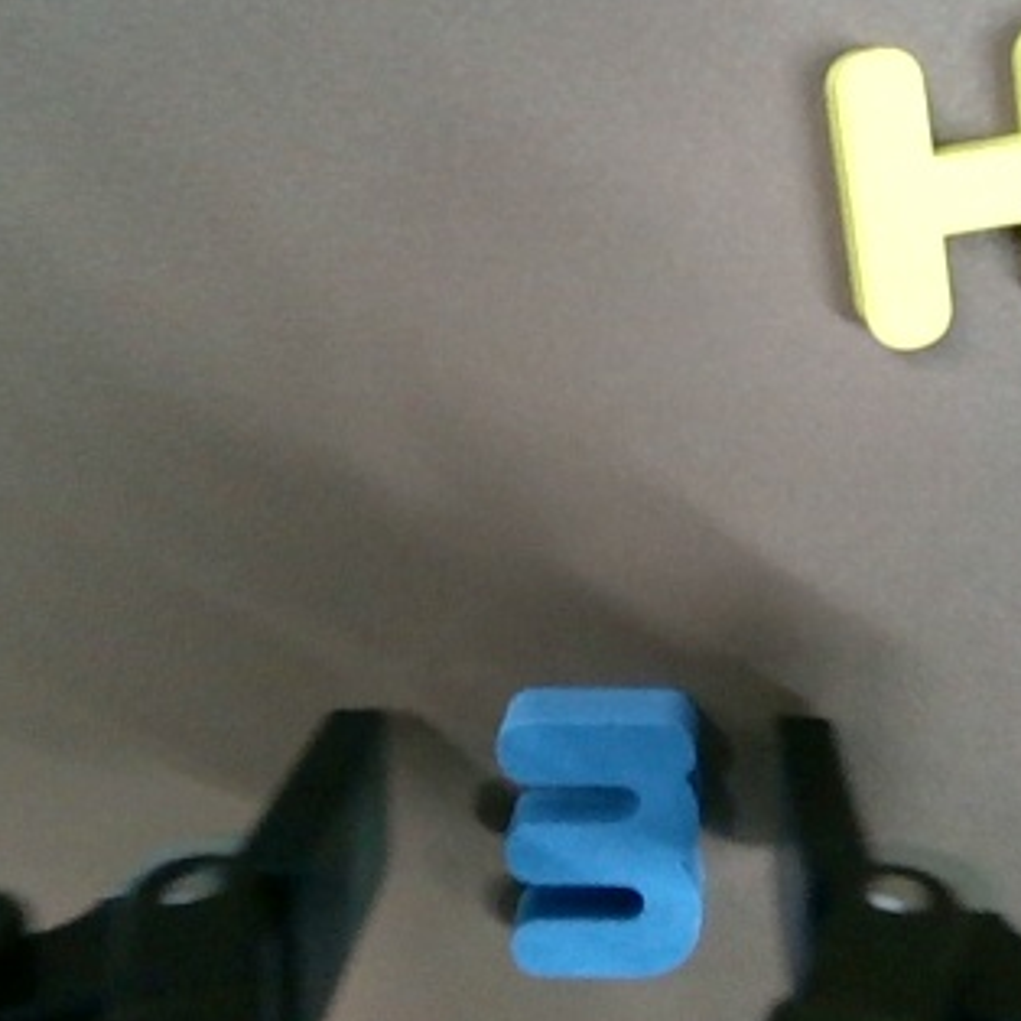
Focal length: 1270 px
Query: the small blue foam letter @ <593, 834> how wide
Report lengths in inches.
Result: 0.9 in
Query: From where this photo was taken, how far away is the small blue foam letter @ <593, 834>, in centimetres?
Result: 15.0 cm
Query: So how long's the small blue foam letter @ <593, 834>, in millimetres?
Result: 37 mm
